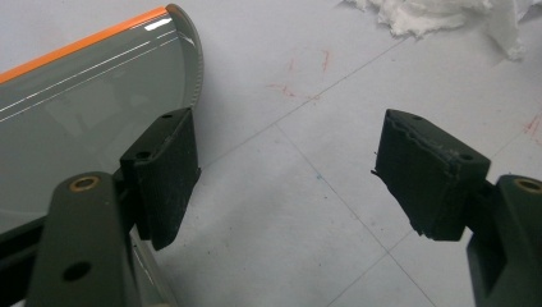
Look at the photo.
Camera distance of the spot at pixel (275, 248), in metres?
around 0.138 m
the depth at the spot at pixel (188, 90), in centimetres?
around 17.4 cm
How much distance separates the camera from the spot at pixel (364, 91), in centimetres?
around 17.9 cm
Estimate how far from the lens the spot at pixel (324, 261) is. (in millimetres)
around 135 mm
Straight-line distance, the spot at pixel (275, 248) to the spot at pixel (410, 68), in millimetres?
around 147 mm
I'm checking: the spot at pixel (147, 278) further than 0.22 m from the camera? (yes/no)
no
